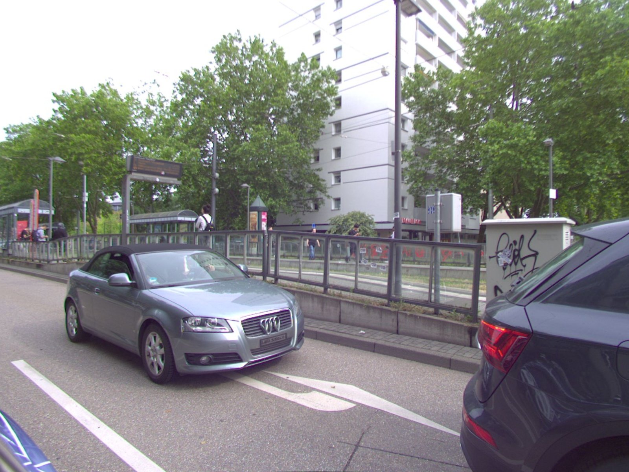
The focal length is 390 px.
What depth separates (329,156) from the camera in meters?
44.2

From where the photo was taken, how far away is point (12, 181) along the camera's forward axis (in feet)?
192

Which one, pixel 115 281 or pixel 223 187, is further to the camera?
pixel 223 187

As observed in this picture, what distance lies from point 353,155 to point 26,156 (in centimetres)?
4032

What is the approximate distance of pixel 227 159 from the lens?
126ft

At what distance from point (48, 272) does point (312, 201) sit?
28.3 metres

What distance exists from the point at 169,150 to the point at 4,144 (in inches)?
1185

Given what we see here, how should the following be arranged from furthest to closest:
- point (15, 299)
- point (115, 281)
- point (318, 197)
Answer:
1. point (318, 197)
2. point (15, 299)
3. point (115, 281)

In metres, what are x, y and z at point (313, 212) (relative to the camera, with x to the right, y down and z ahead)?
(-0.05, -2.70, 46.10)

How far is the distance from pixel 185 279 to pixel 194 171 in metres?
32.6

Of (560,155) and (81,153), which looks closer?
(560,155)

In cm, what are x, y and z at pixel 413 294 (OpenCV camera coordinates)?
(160, 90, 625)

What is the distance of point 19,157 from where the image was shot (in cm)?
4771

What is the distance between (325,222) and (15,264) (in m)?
29.7

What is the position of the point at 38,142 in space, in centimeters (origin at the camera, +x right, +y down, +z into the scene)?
(-3350, -1102, 4822)

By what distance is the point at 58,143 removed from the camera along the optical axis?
4286 cm

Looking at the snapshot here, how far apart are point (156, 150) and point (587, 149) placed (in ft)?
129

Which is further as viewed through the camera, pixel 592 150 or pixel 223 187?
pixel 223 187

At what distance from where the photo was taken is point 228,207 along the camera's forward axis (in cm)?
5003

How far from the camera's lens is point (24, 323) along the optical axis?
7129mm

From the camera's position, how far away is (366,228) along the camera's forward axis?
1338 inches

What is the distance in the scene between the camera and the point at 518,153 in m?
25.7

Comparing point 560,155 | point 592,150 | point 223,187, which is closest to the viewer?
point 560,155
